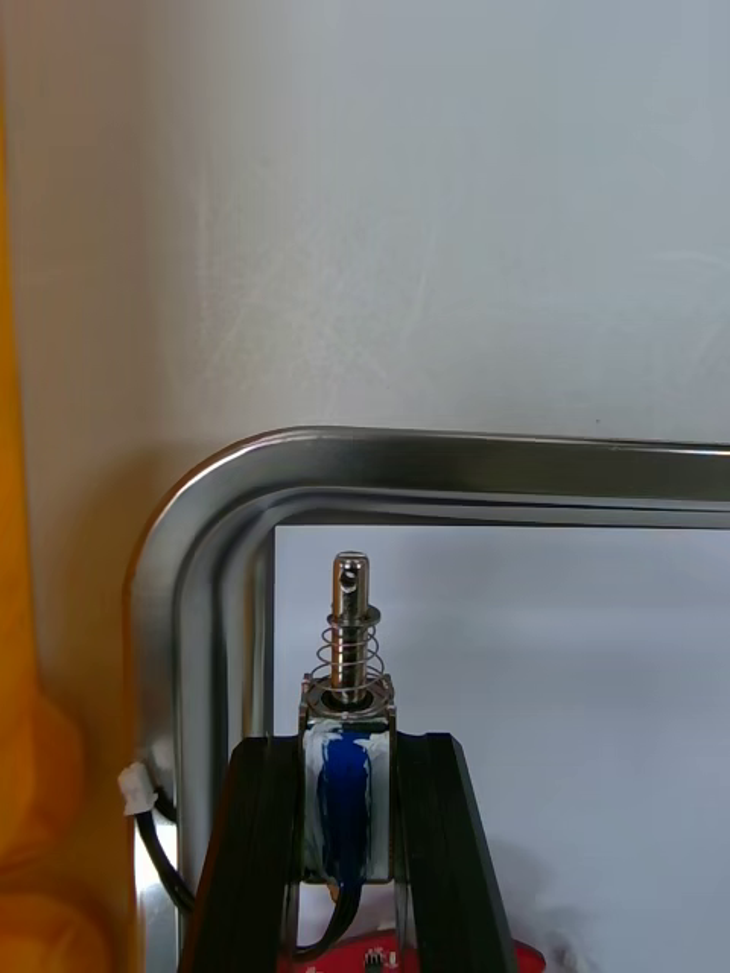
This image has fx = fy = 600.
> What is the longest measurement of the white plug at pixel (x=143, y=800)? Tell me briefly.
It's about 1.1 cm long.
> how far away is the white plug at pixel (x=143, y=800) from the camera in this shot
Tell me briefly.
The white plug at pixel (x=143, y=800) sits about 13.5 cm away.
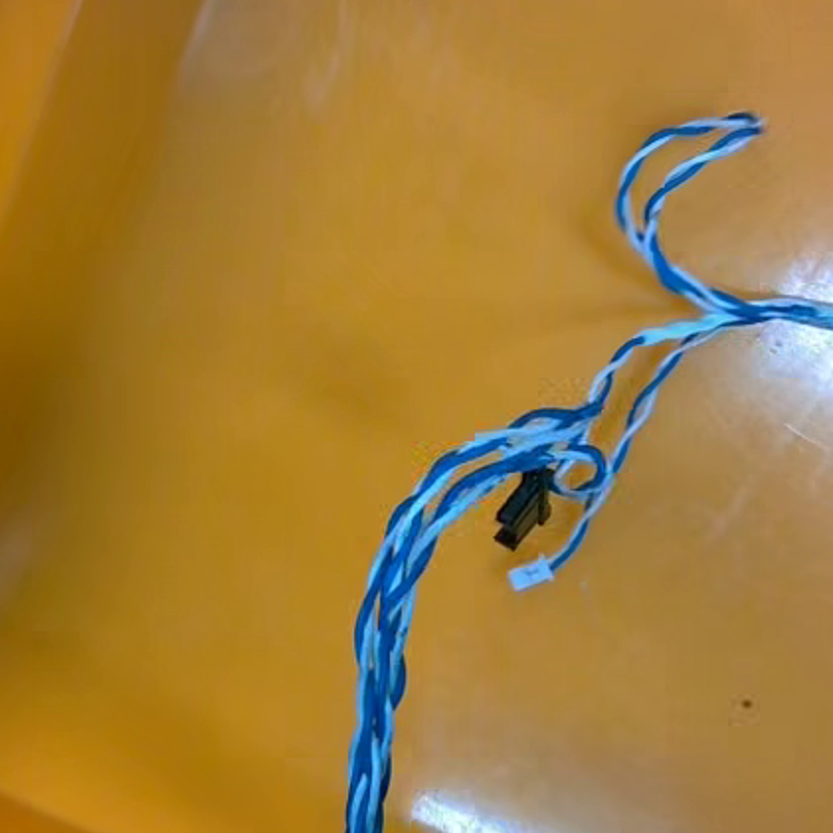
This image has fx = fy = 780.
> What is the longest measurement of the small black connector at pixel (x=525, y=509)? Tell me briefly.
It's about 1.9 cm long.
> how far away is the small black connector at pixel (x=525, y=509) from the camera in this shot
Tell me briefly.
The small black connector at pixel (x=525, y=509) sits about 16.2 cm away.
